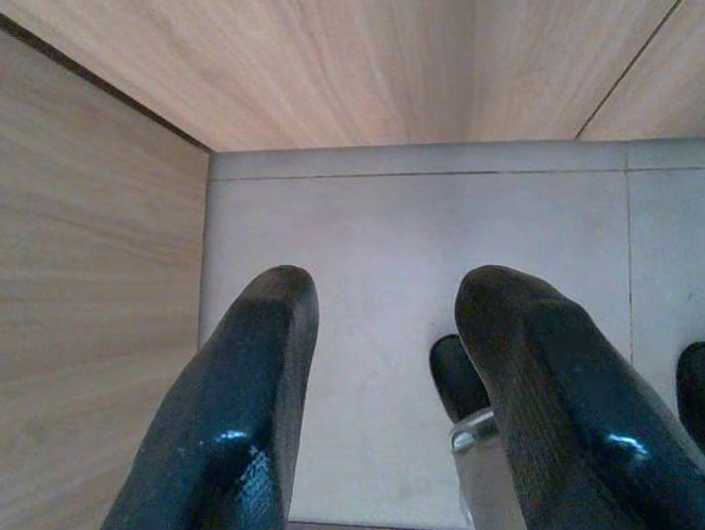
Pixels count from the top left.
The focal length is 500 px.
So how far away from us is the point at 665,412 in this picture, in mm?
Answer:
around 61 millimetres
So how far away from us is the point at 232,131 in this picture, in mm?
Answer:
around 632 millimetres
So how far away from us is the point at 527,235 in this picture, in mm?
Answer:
around 667 millimetres
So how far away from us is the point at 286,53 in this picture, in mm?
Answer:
around 428 millimetres
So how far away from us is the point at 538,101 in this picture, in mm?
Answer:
around 519 millimetres
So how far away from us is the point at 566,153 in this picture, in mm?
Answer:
around 659 millimetres
